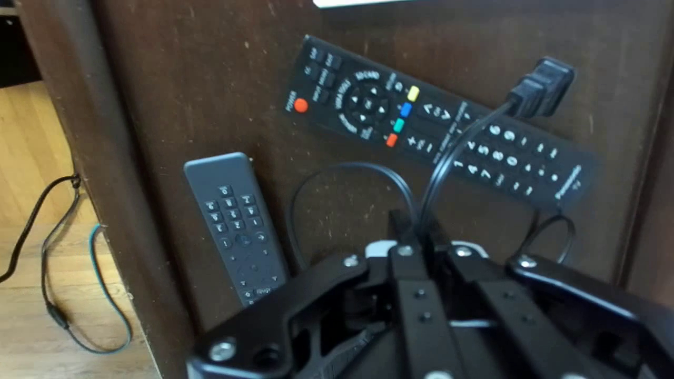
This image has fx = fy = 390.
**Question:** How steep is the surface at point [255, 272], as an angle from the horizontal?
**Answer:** 4 degrees.

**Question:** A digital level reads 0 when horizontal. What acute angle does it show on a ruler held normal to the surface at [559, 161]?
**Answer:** 87 degrees.

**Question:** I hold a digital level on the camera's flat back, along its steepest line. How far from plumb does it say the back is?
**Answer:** 66 degrees.

